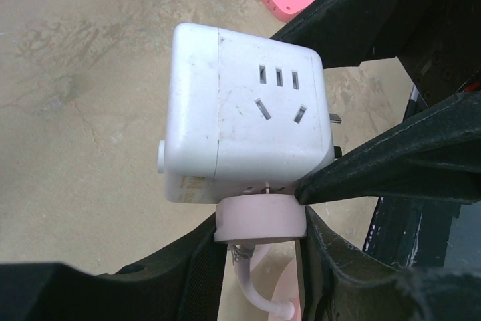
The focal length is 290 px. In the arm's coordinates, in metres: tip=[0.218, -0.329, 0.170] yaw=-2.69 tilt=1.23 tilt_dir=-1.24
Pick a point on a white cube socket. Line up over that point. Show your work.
White cube socket: at (246, 143)
Spot straight below the gripper: (266, 210)
Gap right in the image: about -0.024 m
Gap up in the image: about 0.007 m
Image right, in the arm's axes = (cos(yaw), sin(yaw)) = (cos(-2.69), sin(-2.69)) = (-0.900, -0.436)
Image up, in the arm's axes = (-sin(yaw), cos(yaw)) = (0.436, -0.900)
Move = gap right * image right + gap up * image up = -0.024 * (-0.900, -0.436) + 0.007 * (0.436, -0.900) = (0.025, 0.004) m
New position = tip + move = (0.218, -0.329) + (0.025, 0.004) = (0.243, -0.325) m
Distance to move = sqrt(0.025^2 + 0.004^2) = 0.025 m
Lined up before moving (within 0.02 m)? 0.025 >= 0.02, so no
